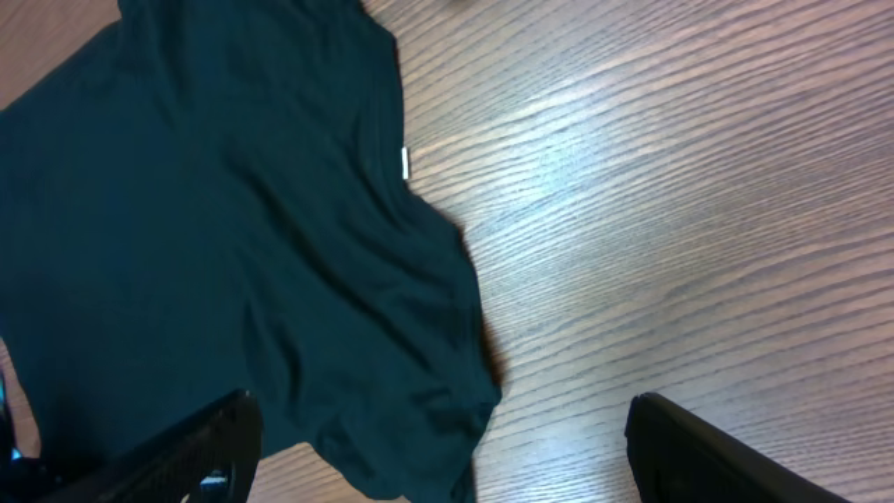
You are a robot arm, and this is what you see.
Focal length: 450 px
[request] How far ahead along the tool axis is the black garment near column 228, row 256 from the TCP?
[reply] 319 mm
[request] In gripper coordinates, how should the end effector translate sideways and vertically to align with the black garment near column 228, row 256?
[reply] 209 mm left / 115 mm down
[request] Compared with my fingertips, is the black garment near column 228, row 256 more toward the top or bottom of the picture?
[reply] top
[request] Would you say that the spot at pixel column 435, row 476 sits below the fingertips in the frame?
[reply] yes
